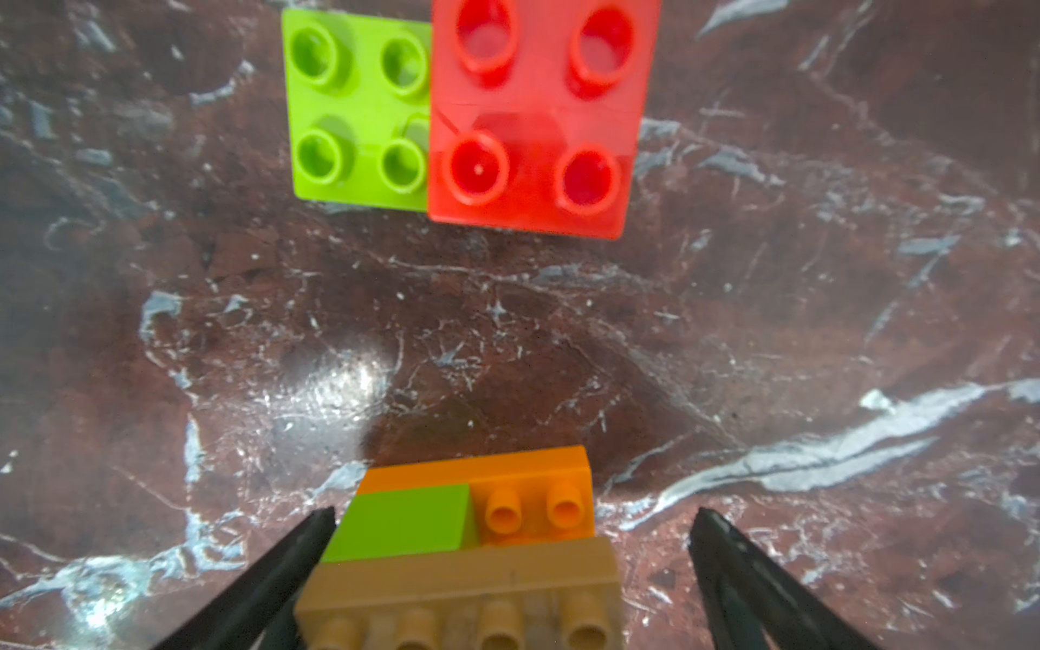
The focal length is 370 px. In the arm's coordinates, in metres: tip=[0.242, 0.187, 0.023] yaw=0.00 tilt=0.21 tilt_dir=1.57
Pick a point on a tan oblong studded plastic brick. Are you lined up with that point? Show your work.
Tan oblong studded plastic brick: pixel (532, 597)
Going straight down, the gripper lands at: (513, 527)
Offset right in the image ≈ 0.003 m
Offset up in the image ≈ 0.008 m (measured parallel to the ground, though from here the point appears below the landing spot)
Image right, in the arm's axes = (cos(yaw), sin(yaw)) = (cos(0.00), sin(0.00)) = (1.000, 0.000)
Image up, in the arm's axes = (-sin(yaw), cos(yaw)) = (0.000, 1.000)
Move = offset right × image right + offset up × image up = 0.003 × (1.000, 0.000) + 0.008 × (0.000, 1.000) = (0.003, 0.008) m
New position = tip + move = (0.242, 0.187) + (0.003, 0.008) = (0.245, 0.195) m
Length of the move = √(0.003² + 0.008²) = 0.009 m
Lined up (within 0.02 m)? 0.009 < 0.02, so yes
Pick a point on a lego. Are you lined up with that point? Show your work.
Lego: pixel (539, 66)
Going straight down, the gripper lands at: (513, 527)
Offset right in the image ≈ 0.003 m
Offset up in the image ≈ 0.092 m
Image right, in the arm's axes = (cos(yaw), sin(yaw)) = (cos(0.00), sin(0.00)) = (1.000, 0.000)
Image up, in the arm's axes = (-sin(yaw), cos(yaw)) = (0.000, 1.000)
Move = offset right × image right + offset up × image up = 0.003 × (1.000, 0.000) + 0.092 × (0.000, 1.000) = (0.003, 0.092) m
New position = tip + move = (0.242, 0.187) + (0.003, 0.092) = (0.245, 0.279) m
Length of the move = √(0.003² + 0.092²) = 0.092 m
Lined up (within 0.02 m)? 0.092 ≥ 0.02, so no
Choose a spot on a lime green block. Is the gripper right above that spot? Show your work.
Lime green block: pixel (355, 59)
Going straight down, the gripper lands at: (513, 527)
Offset right in the image ≈ -0.031 m
Offset up in the image ≈ 0.099 m
Image right, in the arm's axes = (cos(yaw), sin(yaw)) = (cos(0.00), sin(0.00)) = (1.000, 0.000)
Image up, in the arm's axes = (-sin(yaw), cos(yaw)) = (0.000, 1.000)
Move = offset right × image right + offset up × image up = -0.031 × (1.000, 0.000) + 0.099 × (0.000, 1.000) = (-0.031, 0.099) m
New position = tip + move = (0.242, 0.187) + (-0.031, 0.099) = (0.211, 0.286) m
Length of the move = √((-0.031)² + 0.099²) = 0.104 m
Lined up (within 0.02 m)? 0.104 ≥ 0.02, so no
